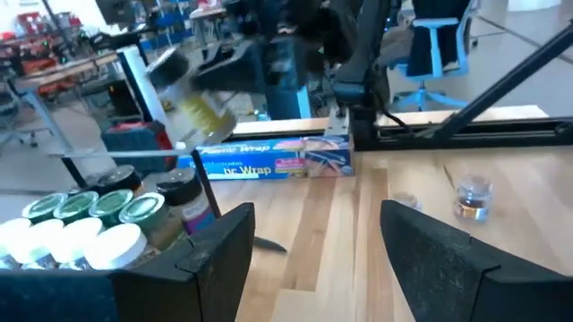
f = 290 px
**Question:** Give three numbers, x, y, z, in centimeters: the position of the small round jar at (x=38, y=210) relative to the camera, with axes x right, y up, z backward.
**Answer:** [-27.1, -5.1, -31.1]

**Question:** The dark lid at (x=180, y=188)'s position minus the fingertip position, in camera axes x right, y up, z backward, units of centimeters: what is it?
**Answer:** [-12.0, -0.6, -18.6]

